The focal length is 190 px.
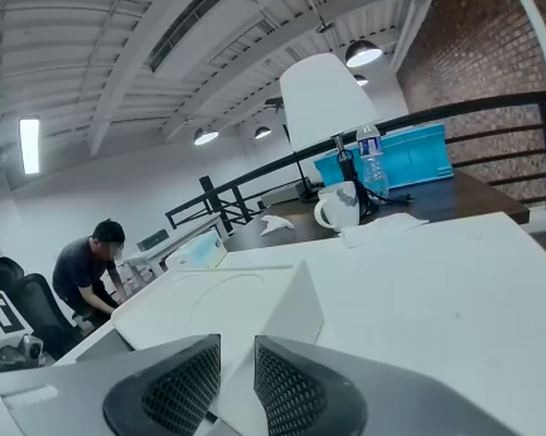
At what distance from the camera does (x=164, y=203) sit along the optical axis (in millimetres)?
3838

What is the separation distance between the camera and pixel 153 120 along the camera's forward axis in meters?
3.64

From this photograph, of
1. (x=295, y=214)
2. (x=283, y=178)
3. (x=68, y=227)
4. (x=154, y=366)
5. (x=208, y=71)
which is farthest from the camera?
(x=283, y=178)

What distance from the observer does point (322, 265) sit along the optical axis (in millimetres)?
311

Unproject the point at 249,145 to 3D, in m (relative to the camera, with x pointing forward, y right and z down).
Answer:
(5.615, -0.666, -2.186)

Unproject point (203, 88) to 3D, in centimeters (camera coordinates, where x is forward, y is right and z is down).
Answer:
(354.2, -133.6, -279.0)

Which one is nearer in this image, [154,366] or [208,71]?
[154,366]

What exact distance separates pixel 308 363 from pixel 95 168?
4617mm

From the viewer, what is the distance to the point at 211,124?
16.749ft

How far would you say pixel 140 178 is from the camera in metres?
3.54

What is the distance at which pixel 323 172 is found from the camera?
0.68 metres

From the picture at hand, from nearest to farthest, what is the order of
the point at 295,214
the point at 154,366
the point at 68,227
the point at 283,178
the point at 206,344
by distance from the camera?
the point at 154,366 → the point at 206,344 → the point at 295,214 → the point at 68,227 → the point at 283,178

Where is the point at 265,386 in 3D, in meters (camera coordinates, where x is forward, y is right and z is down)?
(0.083, 0.000, 0.093)

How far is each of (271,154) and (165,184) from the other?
303.4cm

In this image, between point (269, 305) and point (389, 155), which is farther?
point (389, 155)

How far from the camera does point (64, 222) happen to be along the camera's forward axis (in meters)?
2.21

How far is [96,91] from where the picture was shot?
6.178 ft

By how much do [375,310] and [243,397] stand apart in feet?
0.53

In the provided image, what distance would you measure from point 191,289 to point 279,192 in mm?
839

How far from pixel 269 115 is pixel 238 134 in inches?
42.50

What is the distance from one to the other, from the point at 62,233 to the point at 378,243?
4.27m

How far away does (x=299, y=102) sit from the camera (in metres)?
0.44

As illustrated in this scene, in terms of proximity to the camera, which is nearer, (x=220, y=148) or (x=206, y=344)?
(x=206, y=344)
